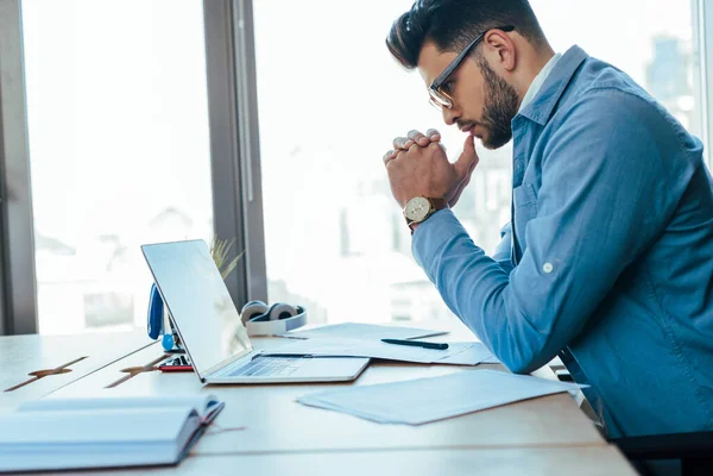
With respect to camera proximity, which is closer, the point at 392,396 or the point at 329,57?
the point at 392,396

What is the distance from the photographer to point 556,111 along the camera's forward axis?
133 cm

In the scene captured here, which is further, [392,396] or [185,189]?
[185,189]

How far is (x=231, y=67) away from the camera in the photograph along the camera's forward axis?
2820 mm

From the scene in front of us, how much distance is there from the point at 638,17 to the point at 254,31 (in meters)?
1.38

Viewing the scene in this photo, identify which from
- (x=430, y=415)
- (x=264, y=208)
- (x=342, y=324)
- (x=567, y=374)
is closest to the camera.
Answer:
(x=430, y=415)

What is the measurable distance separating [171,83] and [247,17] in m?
0.37

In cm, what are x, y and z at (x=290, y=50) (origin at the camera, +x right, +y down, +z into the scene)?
(-24, -69, 286)

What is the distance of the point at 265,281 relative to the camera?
283 centimetres

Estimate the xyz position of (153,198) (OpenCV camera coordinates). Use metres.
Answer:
(-0.74, -0.15, 2.86)

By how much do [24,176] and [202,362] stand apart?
1836 mm

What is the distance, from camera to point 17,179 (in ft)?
9.16

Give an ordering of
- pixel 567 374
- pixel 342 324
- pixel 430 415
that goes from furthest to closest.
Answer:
pixel 342 324 → pixel 567 374 → pixel 430 415

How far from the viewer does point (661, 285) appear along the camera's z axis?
118 cm

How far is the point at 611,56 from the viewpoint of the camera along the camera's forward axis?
2760 mm

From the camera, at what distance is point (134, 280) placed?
2.88 meters

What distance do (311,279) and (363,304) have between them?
21 cm

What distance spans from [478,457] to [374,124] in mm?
2119

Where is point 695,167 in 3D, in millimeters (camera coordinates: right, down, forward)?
(515, -107, 1183)

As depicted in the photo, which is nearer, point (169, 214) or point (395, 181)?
point (395, 181)

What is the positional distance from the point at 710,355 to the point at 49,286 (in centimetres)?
238

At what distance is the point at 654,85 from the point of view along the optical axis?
2805 mm

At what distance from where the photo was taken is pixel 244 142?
2814 mm
